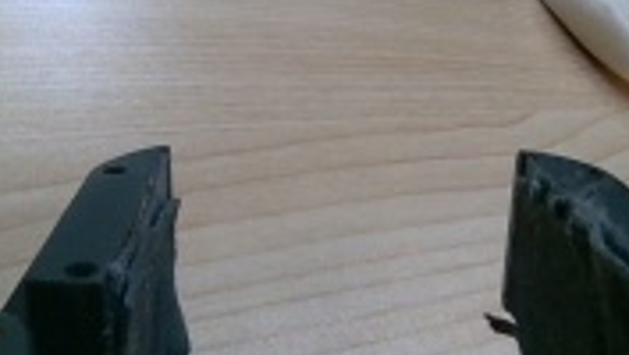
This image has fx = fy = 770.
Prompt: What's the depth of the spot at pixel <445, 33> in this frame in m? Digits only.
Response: 0.223

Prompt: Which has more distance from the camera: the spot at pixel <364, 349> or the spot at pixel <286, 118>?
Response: spot at pixel <286, 118>

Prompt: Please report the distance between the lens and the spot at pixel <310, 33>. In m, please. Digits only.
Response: 0.199

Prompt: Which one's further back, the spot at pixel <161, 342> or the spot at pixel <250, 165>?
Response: spot at pixel <250, 165>

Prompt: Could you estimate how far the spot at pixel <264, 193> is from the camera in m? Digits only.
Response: 0.156

